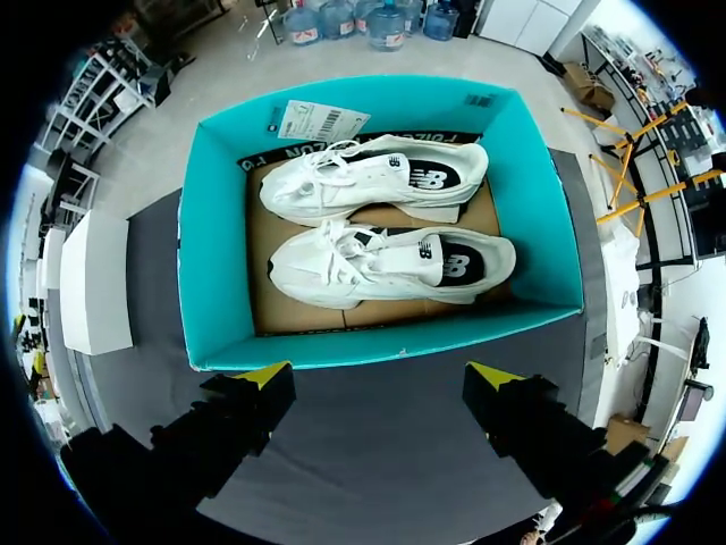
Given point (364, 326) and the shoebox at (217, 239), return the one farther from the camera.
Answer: point (364, 326)
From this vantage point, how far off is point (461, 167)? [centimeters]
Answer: 26.9
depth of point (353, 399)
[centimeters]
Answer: 32.2
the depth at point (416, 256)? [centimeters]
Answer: 23.1
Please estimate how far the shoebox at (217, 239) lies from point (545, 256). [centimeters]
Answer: 39.9
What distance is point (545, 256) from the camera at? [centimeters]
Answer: 23.6
